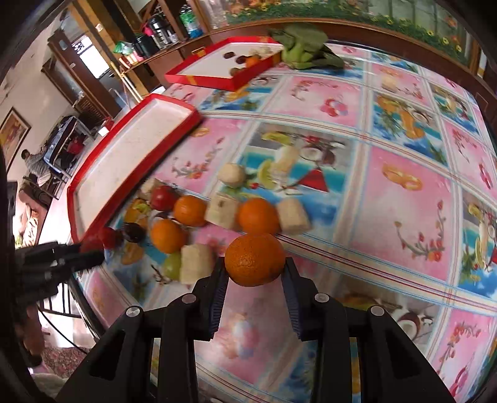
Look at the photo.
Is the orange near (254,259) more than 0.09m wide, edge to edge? no
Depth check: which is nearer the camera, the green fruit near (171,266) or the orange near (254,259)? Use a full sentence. Of the orange near (254,259) and the green fruit near (171,266), the one nearer the lens is the orange.
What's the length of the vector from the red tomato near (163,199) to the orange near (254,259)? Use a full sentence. distance from the red tomato near (163,199) to the orange near (254,259) is roughly 0.148m
